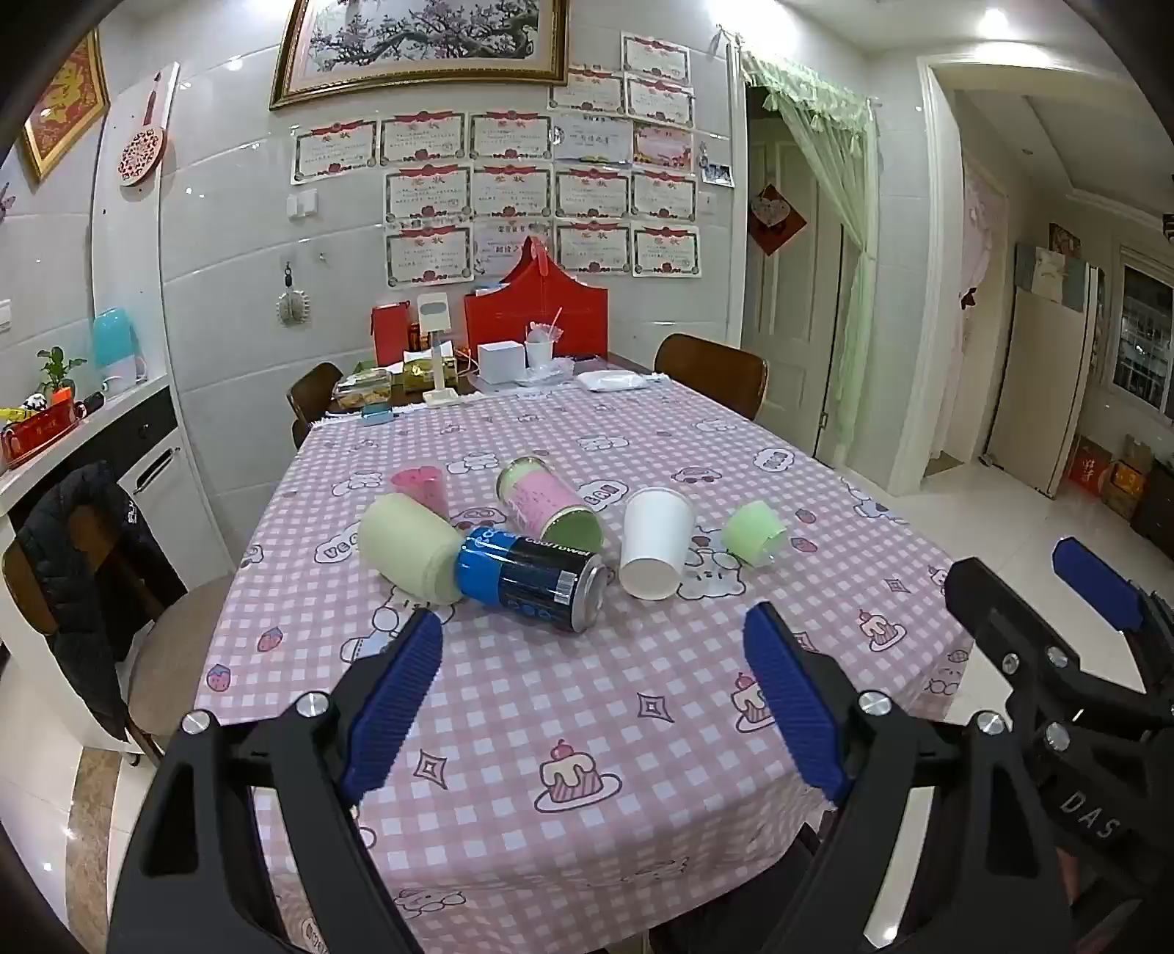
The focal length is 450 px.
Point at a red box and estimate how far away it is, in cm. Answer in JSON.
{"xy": [535, 309], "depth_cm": 121.0}
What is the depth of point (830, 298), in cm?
203.2
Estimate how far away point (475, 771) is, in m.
0.245
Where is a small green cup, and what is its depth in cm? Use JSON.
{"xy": [753, 531], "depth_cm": 41.3}
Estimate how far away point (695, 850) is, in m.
0.240
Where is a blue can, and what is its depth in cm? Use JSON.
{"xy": [531, 579], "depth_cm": 34.0}
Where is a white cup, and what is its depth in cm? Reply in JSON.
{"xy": [656, 543], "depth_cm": 38.4}
